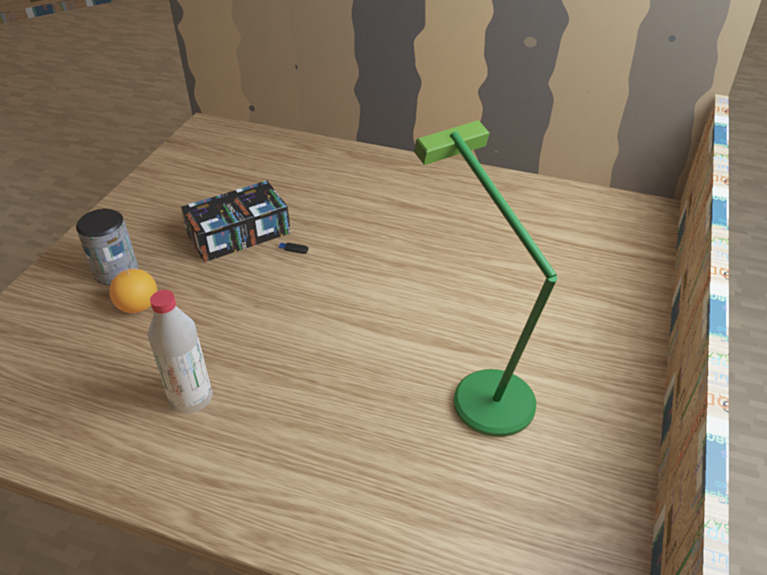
### depth from camera for point (761, 421)
[centimeters] Number only.
179.8

### The box near (236, 220) or the bottle near (178, 355): which one is nearer the camera?
bottle

### Is point (417, 48) in front of the can near (106, 243), as seen from the camera?
no

### Work out how far the box near (236, 220) is from the USB stick near (294, 247). [centimeters] Number only.
11.0

### What's the range from the camera to the USB stick near (294, 247), in centimeters? Number only.
127.1

### How far into the scene is point (656, 465), counting from the camera, in centimeters? Number only.
95.2

